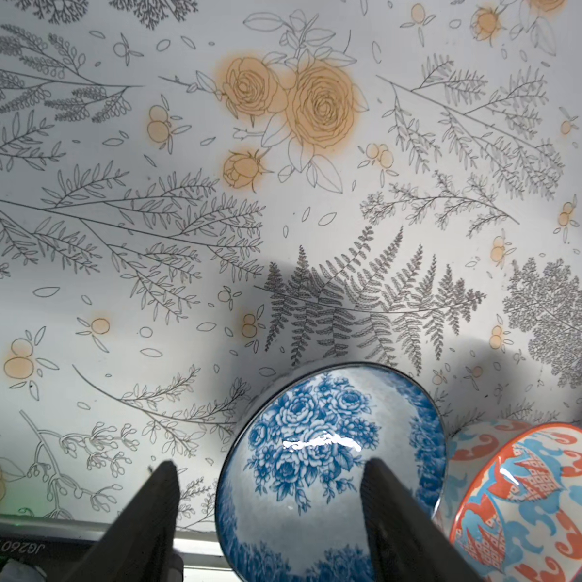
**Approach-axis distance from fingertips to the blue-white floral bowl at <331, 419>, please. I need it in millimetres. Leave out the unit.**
83

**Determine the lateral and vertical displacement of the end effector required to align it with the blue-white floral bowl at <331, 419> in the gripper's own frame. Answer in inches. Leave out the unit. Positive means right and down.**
+1.6, +2.7

